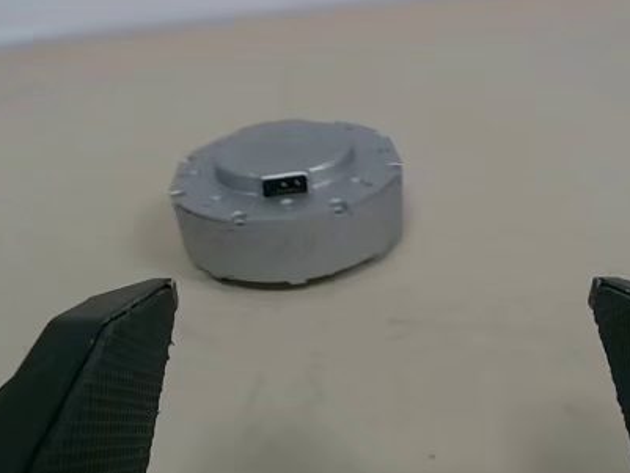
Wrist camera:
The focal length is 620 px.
> Measure how far the lid at pixel <288, 170> and the motor housing at pixel <288, 236> are from each other. Use inches.
0.9
> Tell me the distance from the camera to the lid at pixel <288, 170>. Use inches.
8.3
> Is the distance from the camera to the motor housing at pixel <288, 236> greater than the distance to the spot at <85, 387>?
yep
> Checking: how far is the spot at <200, 220> from my camera right now? Use inches.
8.4
> How far does the camera sit from the spot at <282, 184>? Use inches.
8.3
> how far apart the spot at <85, 387> and the spot at <282, 184>
Use inches.
5.8
> When you look at this picture and think about how far things are from the camera, which would you say is nearer, the spot at <241, 201> or the spot at <470, 329>?
spot at <470, 329>
> Can you tell how far the spot at <263, 192> is from the camera? Use inches.
8.4
